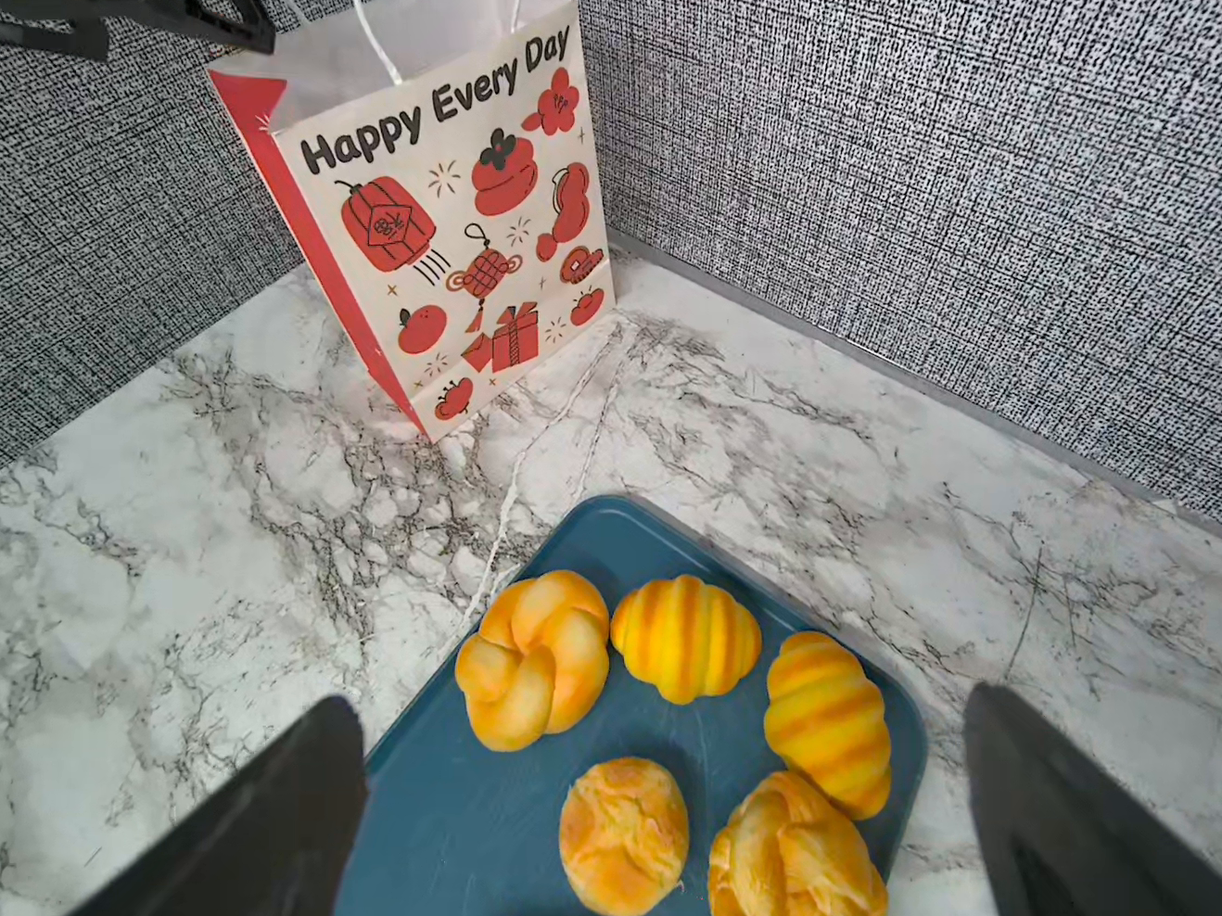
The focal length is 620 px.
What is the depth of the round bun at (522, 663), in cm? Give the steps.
Physical span ≈ 9.2 cm
Endpoints: (458, 684), (607, 637)
Span in the image = √((607 − 458)² + (684 − 637)²) = 156 px
Distance = focal length × physical span ÷ span in the image = 620 × 9.2 ÷ 156 = 36.6 cm
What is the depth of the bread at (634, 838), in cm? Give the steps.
Physical span ≈ 6.7 cm
Endpoints: (559, 838), (688, 838)
Span in the image = 688 − 559 = 129 px
Distance = focal length × physical span ÷ span in the image = 620 × 6.7 ÷ 129 = 32.2 cm
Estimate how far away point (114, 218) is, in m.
0.534
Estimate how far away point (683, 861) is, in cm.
31.9
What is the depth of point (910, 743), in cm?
37.1
